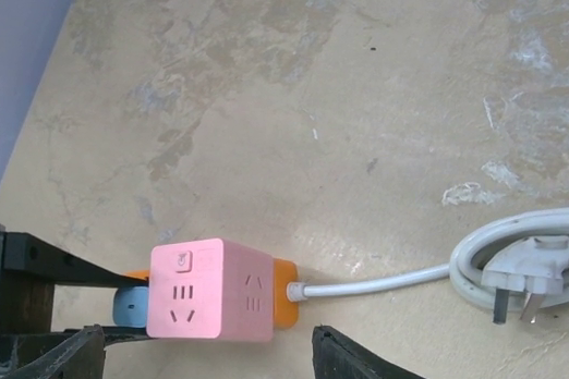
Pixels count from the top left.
Which half of the frame is the better place to drop a tool that must not touch the white plug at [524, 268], left or right? Answer: left
In the camera's view, which way would the white plug need to slide to line up with the pink cube socket: right or left? Answer: left
If the hand sits mid-frame, which side of it, left or right, has more room to spare because of the blue block at [130, 301]? Answer: right
